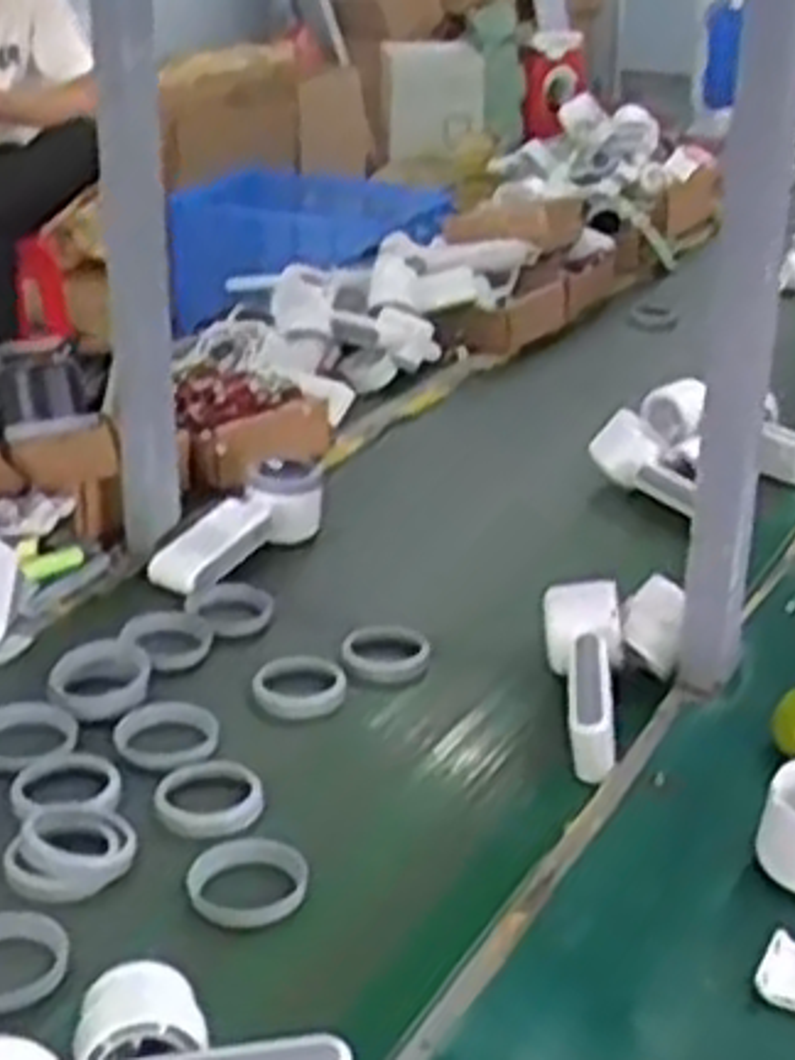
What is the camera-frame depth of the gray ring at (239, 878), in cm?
75.0
